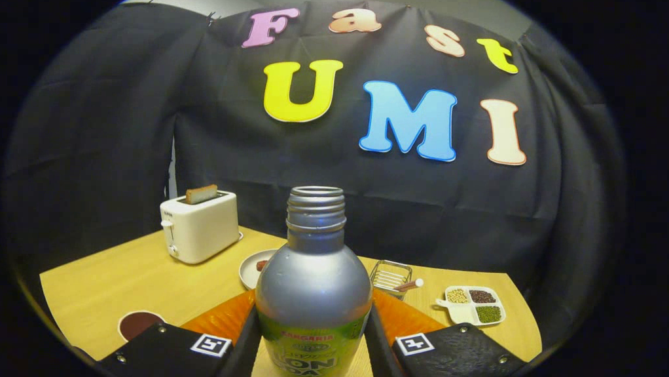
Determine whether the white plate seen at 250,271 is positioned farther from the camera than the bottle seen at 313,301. yes
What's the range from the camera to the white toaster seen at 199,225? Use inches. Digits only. 17.5
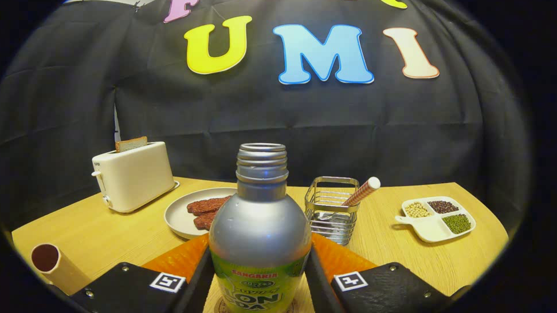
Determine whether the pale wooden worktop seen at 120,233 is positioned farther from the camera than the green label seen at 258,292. yes
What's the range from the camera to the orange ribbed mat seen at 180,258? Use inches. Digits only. 3.5
